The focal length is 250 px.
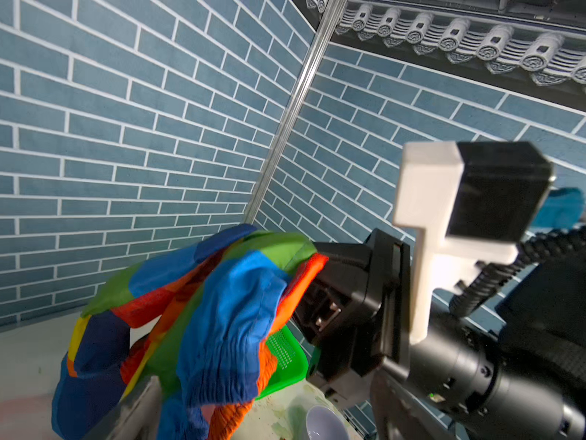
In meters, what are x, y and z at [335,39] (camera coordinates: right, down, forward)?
(0.115, -0.480, 0.766)

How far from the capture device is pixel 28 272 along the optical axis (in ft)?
1.509

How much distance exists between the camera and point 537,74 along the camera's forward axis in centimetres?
56.1

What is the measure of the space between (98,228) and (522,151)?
2.305 ft

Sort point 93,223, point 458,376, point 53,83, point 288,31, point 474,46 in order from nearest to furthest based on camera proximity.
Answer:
point 458,376 → point 53,83 → point 93,223 → point 474,46 → point 288,31

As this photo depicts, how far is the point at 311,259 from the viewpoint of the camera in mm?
143

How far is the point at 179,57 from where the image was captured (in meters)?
0.503

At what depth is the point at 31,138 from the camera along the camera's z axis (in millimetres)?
371

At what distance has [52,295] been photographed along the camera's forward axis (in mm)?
525

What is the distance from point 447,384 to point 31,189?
25.07 inches

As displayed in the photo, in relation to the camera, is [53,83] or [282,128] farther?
[282,128]

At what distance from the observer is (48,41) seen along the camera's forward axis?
34.3 centimetres

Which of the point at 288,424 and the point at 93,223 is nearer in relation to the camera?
the point at 93,223

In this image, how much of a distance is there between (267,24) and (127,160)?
1.492 feet

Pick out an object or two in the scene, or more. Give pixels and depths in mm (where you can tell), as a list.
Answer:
- green mesh basket (283, 354)
- orange-red waistband (305, 278): 134 mm

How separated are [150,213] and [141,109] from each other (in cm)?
25.4

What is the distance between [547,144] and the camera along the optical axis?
0.554 meters

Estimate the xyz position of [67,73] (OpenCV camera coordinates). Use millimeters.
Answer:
(-367, -222, 375)
